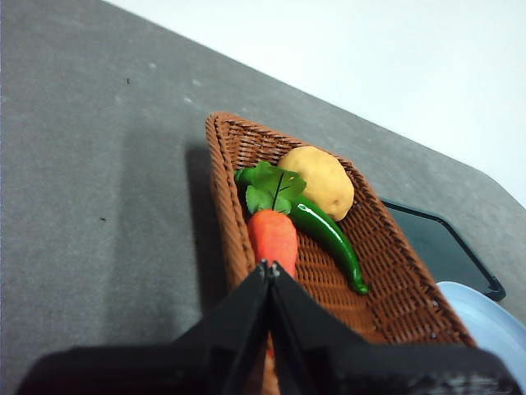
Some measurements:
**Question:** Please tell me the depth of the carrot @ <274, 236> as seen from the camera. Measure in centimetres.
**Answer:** ~28.3 cm.

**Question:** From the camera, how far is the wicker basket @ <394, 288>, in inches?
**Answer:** ~13.2 in.

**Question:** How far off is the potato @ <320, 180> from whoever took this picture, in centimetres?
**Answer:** ~36.8 cm.

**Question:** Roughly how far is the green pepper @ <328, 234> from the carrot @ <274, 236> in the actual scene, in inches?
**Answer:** ~3.6 in.

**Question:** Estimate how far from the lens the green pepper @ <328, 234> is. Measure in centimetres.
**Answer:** ~35.7 cm.

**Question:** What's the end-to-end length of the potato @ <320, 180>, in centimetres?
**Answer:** ~8.5 cm.

